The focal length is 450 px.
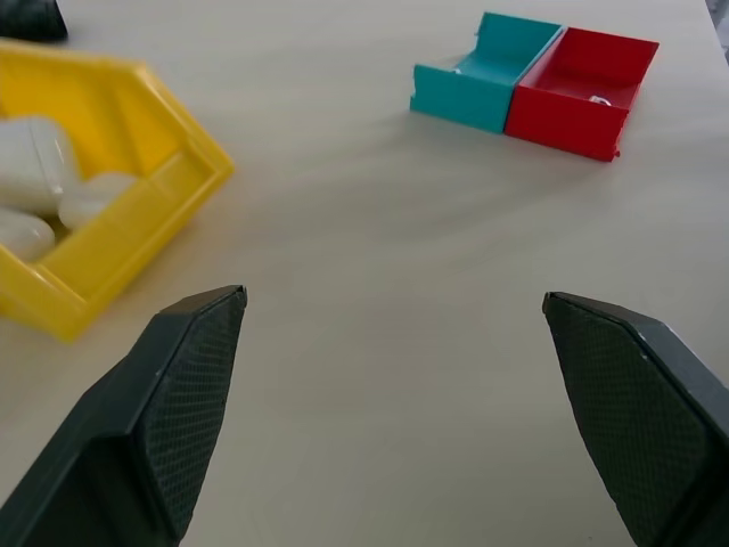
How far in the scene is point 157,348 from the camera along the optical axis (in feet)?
0.222

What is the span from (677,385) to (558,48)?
381mm

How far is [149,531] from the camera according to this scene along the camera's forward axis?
0.064 metres

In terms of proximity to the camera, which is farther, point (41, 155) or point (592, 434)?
point (41, 155)

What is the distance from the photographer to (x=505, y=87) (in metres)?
0.301

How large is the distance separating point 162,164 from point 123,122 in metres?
0.044

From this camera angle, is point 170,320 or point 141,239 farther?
point 141,239

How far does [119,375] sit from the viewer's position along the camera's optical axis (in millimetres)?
63

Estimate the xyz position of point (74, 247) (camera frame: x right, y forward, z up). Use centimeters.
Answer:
(-12.9, 20.2, 1.2)

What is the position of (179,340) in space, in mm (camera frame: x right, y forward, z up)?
(-28, 69, -10)

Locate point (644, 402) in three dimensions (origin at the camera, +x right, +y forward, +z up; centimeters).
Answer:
(4.3, 6.7, -1.9)

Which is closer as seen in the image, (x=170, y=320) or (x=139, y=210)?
(x=170, y=320)

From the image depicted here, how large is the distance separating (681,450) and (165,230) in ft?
0.768

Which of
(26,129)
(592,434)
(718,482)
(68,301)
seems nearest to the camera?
(718,482)

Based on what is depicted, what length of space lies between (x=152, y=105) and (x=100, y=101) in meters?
0.037

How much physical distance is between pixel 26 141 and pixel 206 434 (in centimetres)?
27.9

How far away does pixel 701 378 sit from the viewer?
0.062m

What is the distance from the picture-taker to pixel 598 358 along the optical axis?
7.9 centimetres

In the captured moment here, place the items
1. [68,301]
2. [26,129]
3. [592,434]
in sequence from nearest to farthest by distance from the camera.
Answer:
[592,434], [68,301], [26,129]

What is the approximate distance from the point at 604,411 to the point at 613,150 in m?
0.273

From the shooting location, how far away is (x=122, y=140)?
0.263 meters

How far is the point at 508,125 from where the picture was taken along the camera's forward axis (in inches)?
12.55

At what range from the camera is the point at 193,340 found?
7.2cm
